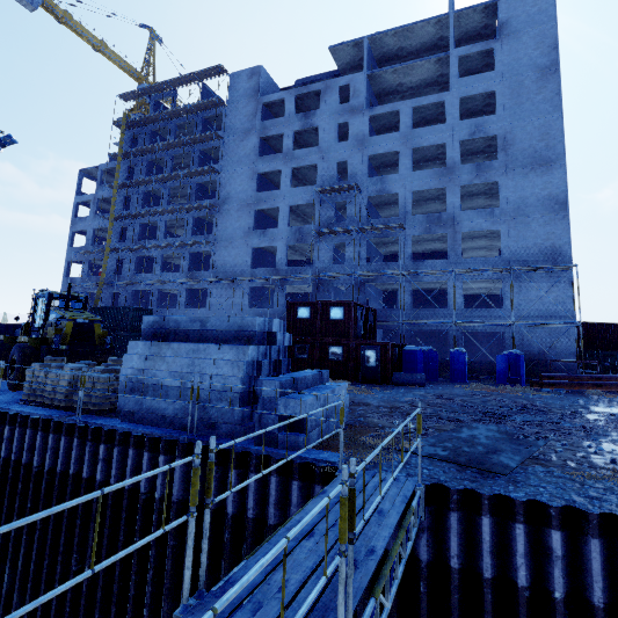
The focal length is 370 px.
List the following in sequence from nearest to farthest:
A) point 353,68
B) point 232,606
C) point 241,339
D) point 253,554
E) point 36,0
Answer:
point 232,606, point 253,554, point 241,339, point 353,68, point 36,0

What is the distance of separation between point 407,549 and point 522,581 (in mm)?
2151

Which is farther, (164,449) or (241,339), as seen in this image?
(241,339)

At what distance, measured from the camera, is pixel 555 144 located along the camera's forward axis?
26.8 meters

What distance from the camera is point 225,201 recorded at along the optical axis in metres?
39.7

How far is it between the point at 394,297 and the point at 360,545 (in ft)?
117

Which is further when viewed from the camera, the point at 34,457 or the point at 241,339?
the point at 34,457

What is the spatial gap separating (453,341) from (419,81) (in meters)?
26.0

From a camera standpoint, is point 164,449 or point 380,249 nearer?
point 164,449

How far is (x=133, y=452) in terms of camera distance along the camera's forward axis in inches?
376

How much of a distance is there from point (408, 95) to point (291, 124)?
12610 mm

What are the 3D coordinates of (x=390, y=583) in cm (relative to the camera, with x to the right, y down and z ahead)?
(95, 316, 445)

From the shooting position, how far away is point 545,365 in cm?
2597

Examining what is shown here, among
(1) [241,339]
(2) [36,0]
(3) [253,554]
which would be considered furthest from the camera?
(2) [36,0]

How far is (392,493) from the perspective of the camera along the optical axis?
614 centimetres

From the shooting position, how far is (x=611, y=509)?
19.0 feet

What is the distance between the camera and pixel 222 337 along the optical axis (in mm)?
10403

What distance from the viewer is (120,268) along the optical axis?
157 ft

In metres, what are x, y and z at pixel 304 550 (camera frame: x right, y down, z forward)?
(-0.04, 2.73, 4.42)

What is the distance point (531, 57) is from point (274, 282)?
29.0 metres

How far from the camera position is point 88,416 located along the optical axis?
36.9ft

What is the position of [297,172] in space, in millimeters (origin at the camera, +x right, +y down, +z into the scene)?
(-1175, -14622, 38685)

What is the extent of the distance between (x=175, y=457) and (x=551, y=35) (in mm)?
38766
